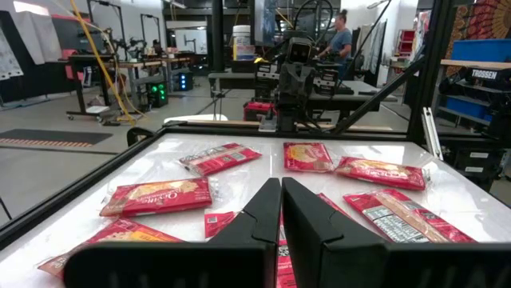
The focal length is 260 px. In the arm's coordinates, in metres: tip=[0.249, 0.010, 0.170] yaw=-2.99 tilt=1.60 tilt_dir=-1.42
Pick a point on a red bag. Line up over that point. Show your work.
Red bag: at (389, 174)
Spot straight below the gripper: below the picture
Gap right in the picture ≈ 0.238 m
Gap up in the picture ≈ 0.351 m
Picture right, in the arm's axes = (cos(yaw), sin(yaw)) = (cos(-2.99), sin(-2.99)) = (-0.989, -0.151)
Picture up, in the arm's axes = (-sin(yaw), cos(yaw)) = (0.151, -0.989)
Move = gap right × picture right + gap up × picture up = 0.238 × (-0.989, -0.151) + 0.351 × (0.151, -0.989) = (-0.182, -0.383) m
Target = tip + move = (0.249, 0.010) + (-0.182, -0.383) = (0.067, -0.373) m
Distance to move = √((-0.182)² + (-0.383)²) = 0.424 m
Lined up to begin with (within 0.02 m)? 0.424 ≥ 0.02, so no
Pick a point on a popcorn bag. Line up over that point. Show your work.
Popcorn bag: at (407, 222)
Spot straight below the gripper: below the picture
Gap right in the picture ≈ 0.197 m
Gap up in the picture ≈ 0.208 m
Picture right, in the arm's axes = (cos(yaw), sin(yaw)) = (cos(-2.99), sin(-2.99)) = (-0.989, -0.151)
Picture up, in the arm's axes = (-sin(yaw), cos(yaw)) = (0.151, -0.989)
Move = gap right × picture right + gap up × picture up = 0.197 × (-0.989, -0.151) + 0.208 × (0.151, -0.989) = (-0.163, -0.235) m
Target = tip + move = (0.249, 0.010) + (-0.163, -0.235) = (0.086, -0.225) m
Distance to move = √((-0.163)² + (-0.235)²) = 0.286 m
Lined up to begin with (within 0.02 m)? 0.286 ≥ 0.02, so no
